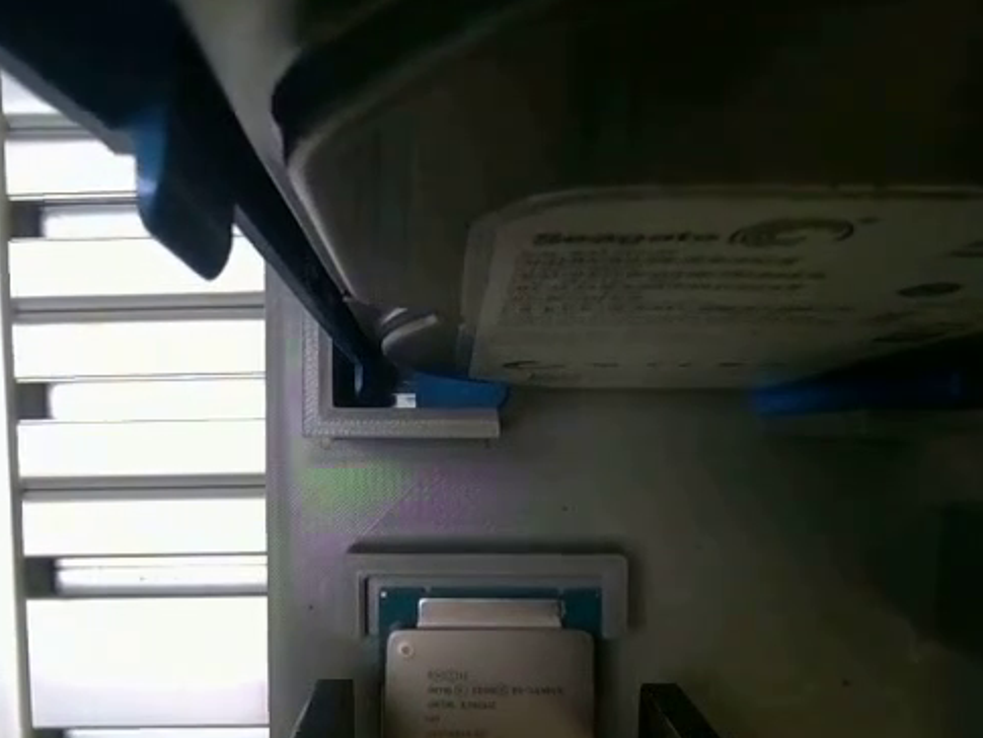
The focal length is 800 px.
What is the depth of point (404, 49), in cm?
3.4
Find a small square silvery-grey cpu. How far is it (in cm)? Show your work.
Location: (487, 710)
Edges: (384, 721), (592, 721)
Apparent span = 592 - 384 = 208 px
Actual span ~ 4.2 cm
Distance = focal length * actual span / apparent span = 800 * 4.2 / 208 = 16.2 cm
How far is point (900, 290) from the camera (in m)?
0.07
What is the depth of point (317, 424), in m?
0.13
